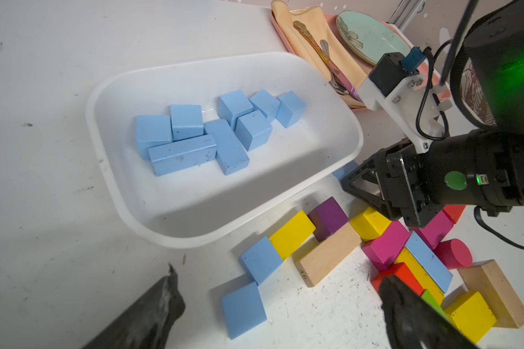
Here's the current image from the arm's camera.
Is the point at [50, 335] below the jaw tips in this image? yes
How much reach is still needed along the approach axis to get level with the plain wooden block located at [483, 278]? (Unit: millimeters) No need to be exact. 104 millimetres
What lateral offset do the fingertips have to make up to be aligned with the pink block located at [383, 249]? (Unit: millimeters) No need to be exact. 117 millimetres to the right
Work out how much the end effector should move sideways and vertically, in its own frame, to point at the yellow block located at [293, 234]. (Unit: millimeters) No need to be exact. 16 millimetres to the right and 72 millimetres down
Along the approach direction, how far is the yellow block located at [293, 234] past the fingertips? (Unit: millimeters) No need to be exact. 102 millimetres
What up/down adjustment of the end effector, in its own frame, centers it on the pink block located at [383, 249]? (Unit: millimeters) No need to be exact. 100 millimetres down
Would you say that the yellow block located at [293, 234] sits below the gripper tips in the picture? no
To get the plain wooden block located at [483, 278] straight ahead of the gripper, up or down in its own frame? down
